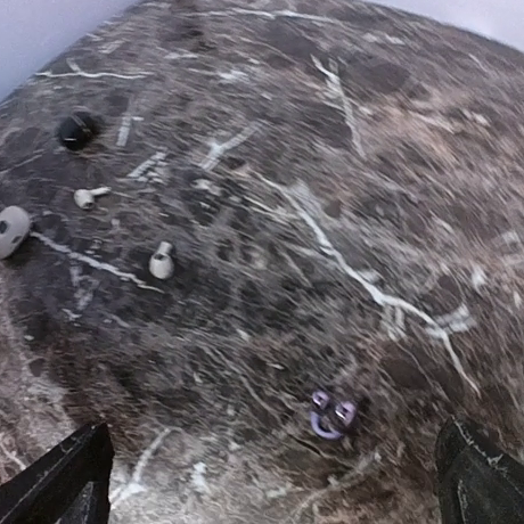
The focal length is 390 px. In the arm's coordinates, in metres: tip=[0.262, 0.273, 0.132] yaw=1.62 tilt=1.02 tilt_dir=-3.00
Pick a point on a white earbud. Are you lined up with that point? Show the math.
White earbud: pixel (161, 262)
Where the gripper would land if lowered straight down: (308, 461)
Offset right in the picture ~ -0.097 m
Offset up in the picture ~ 0.131 m
Picture right, in the arm's axes = (cos(yaw), sin(yaw)) = (cos(1.62), sin(1.62)) = (-0.049, 0.999)
Picture up, in the arm's axes = (-sin(yaw), cos(yaw)) = (-0.999, -0.049)
Move = offset right * picture right + offset up * picture up = -0.097 * (-0.049, 0.999) + 0.131 * (-0.999, -0.049) = (-0.126, -0.103) m
New position = tip + move = (0.262, 0.273) + (-0.126, -0.103) = (0.136, 0.170) m
Length of the move = sqrt((-0.126)**2 + (-0.103)**2) = 0.163 m
Lined up (within 0.02 m)? 0.163 >= 0.02, so no
